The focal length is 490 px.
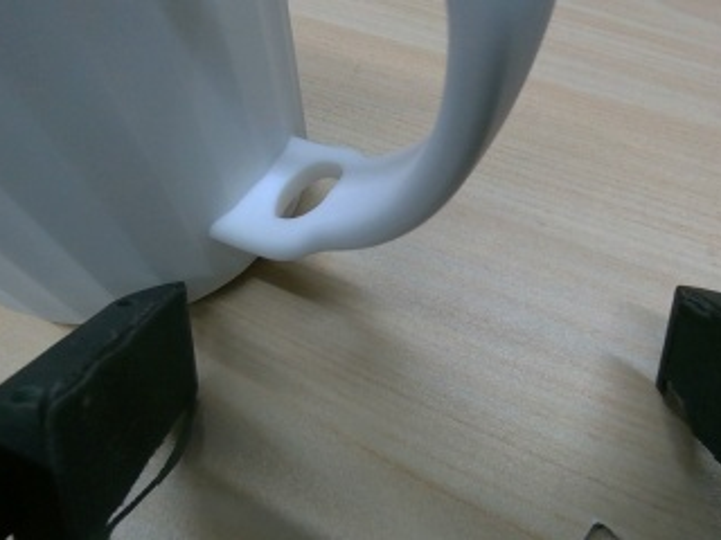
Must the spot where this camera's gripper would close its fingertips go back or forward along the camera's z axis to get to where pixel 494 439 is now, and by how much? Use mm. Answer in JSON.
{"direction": "back", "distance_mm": 20}

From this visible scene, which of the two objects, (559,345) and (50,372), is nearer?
(50,372)

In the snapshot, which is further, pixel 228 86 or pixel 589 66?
pixel 589 66

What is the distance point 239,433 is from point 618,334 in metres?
0.080

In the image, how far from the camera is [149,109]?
0.216 ft

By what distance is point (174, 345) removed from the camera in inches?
3.06

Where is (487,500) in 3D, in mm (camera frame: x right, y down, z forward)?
(23, 41, 86)

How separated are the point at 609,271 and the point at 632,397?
1.16 inches

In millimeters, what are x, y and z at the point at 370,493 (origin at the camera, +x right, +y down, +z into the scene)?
(2, 40, 88)

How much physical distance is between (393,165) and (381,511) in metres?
0.060

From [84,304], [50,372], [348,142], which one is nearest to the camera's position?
[50,372]

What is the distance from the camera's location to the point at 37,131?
5.9 centimetres

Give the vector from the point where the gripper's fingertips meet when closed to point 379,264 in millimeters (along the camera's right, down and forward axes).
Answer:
(-9, -8, 1)

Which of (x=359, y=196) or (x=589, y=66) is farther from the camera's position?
(x=589, y=66)

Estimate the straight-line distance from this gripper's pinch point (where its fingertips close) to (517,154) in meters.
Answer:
0.050

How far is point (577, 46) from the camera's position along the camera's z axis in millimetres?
153

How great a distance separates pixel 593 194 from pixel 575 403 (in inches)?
2.18

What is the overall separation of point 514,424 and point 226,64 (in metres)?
0.080

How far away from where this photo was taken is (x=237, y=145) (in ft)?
0.270

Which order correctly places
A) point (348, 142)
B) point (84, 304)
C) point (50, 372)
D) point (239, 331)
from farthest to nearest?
point (348, 142)
point (239, 331)
point (84, 304)
point (50, 372)

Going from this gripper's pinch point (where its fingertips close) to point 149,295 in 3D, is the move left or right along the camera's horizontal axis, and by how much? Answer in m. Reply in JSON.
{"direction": "left", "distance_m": 0.047}

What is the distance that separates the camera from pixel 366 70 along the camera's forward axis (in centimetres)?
15.0

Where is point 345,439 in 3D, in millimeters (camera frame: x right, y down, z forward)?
(-3, 32, 93)

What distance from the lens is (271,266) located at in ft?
0.373

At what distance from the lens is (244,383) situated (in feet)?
0.327

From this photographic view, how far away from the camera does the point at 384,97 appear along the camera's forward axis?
14.4 cm

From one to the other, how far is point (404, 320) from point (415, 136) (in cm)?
5.7
